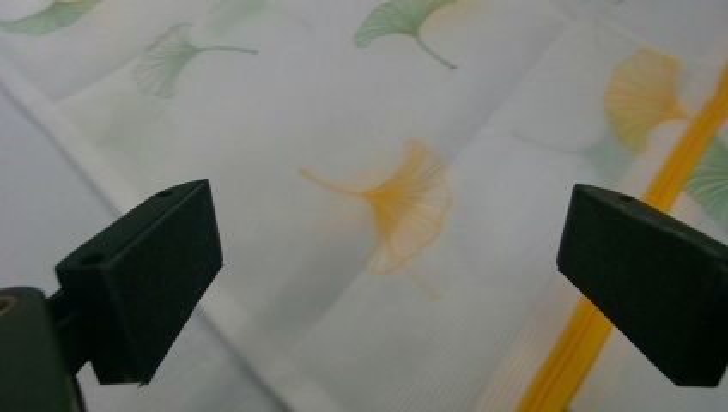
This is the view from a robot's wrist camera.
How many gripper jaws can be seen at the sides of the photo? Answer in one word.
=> Two
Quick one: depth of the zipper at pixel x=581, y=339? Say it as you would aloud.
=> one hundred twenty-five millimetres
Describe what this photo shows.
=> A thin, pale, see-through material printed with fan-shaped leaves lies flat on a light surface. A long ridged strip runs diagonally along its right side, and parts of a dark gripper reach in from the edges.
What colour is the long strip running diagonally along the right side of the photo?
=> The long strip is yellow.
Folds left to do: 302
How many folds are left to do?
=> There are 302 folds left to do.
